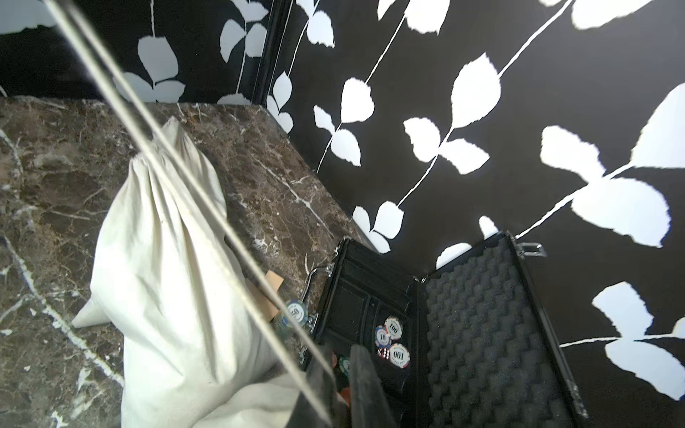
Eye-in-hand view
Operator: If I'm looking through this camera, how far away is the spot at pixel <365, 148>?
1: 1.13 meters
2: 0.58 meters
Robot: 2: 0.58 meters
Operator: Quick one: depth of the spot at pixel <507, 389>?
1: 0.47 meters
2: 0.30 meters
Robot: 2: 0.30 meters
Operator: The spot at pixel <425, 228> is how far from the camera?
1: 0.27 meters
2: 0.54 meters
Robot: 2: 0.54 meters
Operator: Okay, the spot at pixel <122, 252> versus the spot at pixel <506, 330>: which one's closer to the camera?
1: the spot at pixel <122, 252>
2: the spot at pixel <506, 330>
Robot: 1: the spot at pixel <122, 252>
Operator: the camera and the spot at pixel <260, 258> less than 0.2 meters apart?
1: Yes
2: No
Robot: 2: No
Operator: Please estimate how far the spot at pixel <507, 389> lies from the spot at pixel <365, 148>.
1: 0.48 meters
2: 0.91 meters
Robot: 1: 0.48 meters
